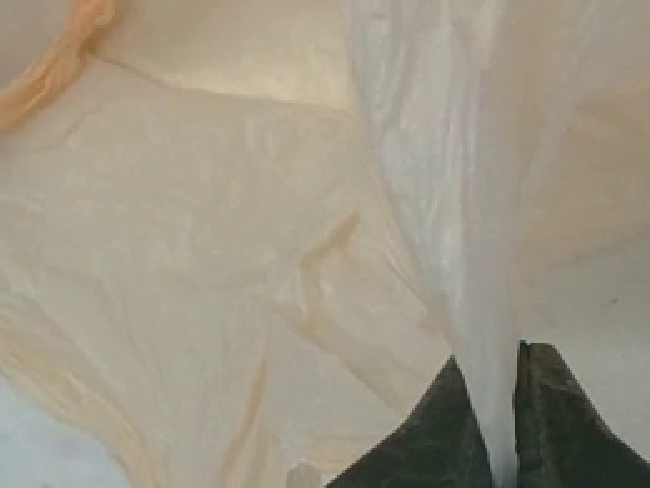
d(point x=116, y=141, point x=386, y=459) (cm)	25.7
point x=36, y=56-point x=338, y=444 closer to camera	point x=338, y=444
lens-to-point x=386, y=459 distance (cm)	10.0
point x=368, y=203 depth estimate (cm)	30.3
